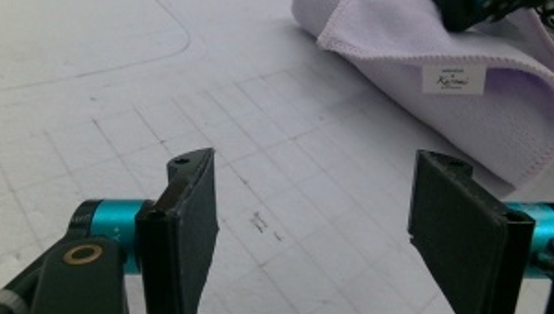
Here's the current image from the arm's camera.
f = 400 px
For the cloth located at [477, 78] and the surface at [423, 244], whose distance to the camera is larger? The cloth located at [477, 78]
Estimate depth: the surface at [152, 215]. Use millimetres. Around 71 millimetres
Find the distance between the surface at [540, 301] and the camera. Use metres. Around 0.172 metres
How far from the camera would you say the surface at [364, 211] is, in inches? Around 7.2 inches
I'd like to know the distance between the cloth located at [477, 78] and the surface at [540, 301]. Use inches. Around 4.3 inches
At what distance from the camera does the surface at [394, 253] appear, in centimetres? Around 16.9 centimetres
